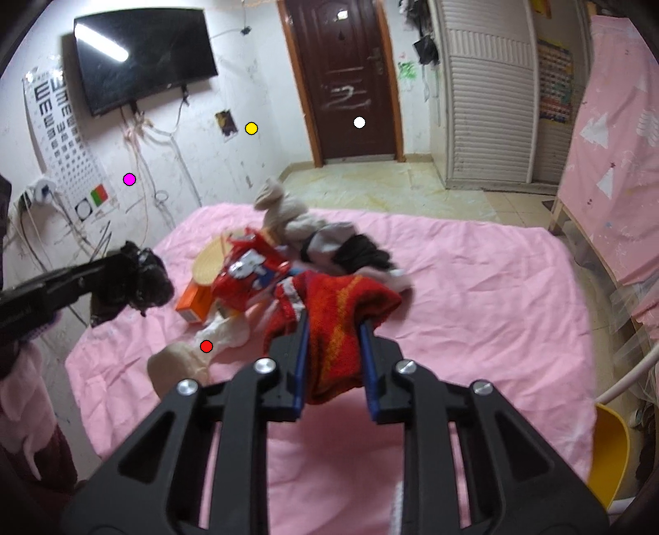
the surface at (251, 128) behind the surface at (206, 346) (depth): 1.64 meters
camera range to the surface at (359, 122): 2.16 meters
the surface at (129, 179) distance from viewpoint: 0.81 meters
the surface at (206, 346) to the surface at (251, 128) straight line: 2.08 meters
